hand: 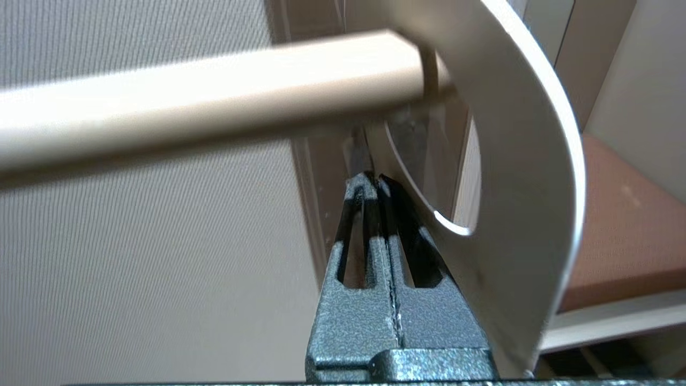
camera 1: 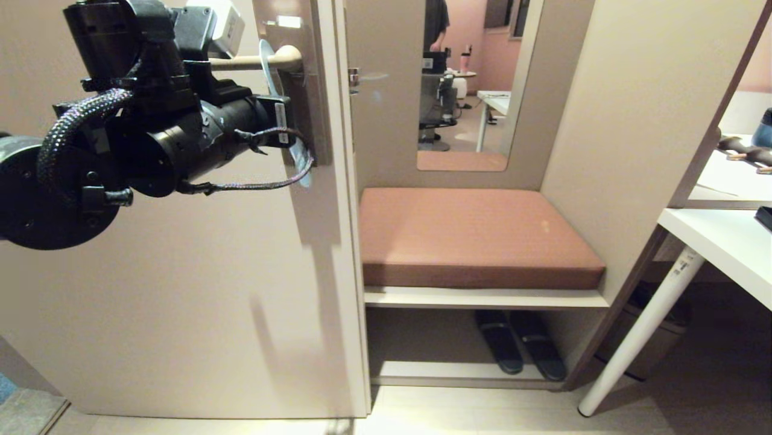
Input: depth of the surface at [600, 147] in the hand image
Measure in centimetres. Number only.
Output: 89.4
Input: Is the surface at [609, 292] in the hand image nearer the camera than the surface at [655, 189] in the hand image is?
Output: Yes.
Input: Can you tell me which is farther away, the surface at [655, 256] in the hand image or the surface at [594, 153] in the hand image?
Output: surface at [594, 153] in the hand image
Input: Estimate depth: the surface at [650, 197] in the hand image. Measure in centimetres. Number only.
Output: 74.2
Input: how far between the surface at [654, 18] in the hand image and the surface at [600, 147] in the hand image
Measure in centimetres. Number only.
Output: 29.9
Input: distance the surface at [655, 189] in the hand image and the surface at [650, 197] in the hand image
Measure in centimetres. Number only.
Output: 3.8
